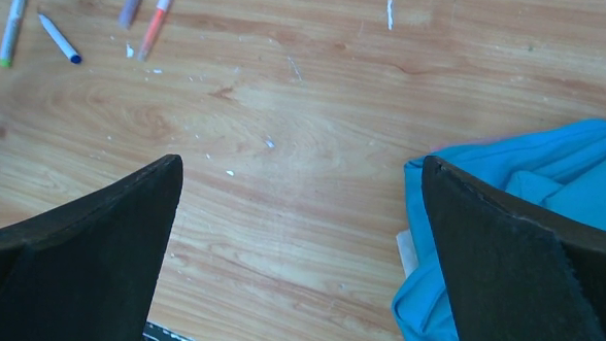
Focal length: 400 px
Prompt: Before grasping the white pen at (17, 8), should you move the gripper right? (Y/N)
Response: N

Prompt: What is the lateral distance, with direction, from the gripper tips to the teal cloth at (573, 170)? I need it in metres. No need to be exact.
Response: Right: 0.17 metres

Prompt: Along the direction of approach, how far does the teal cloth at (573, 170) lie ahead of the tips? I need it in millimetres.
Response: 47 millimetres

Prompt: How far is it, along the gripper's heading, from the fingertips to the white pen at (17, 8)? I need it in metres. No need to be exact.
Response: 0.29 metres

